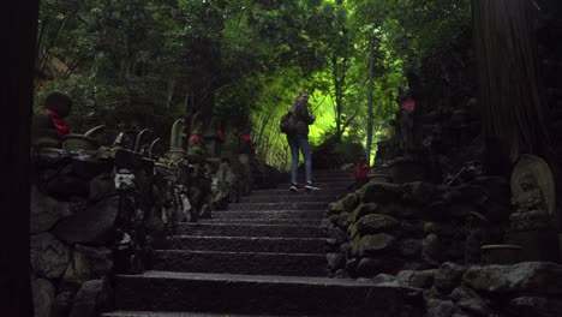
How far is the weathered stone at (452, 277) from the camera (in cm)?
395.5
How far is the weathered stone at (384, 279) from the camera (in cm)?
468.8
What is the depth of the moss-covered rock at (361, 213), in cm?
555.5
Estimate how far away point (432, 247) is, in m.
5.016
